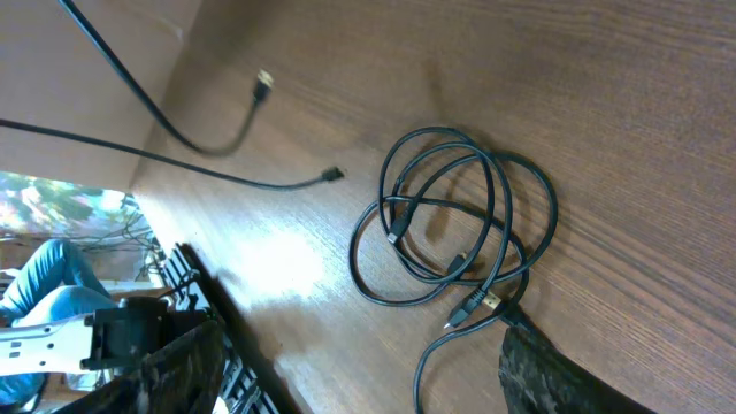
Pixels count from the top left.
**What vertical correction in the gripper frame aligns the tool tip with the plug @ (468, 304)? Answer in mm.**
down 135 mm

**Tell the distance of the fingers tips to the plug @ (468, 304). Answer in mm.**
243 mm

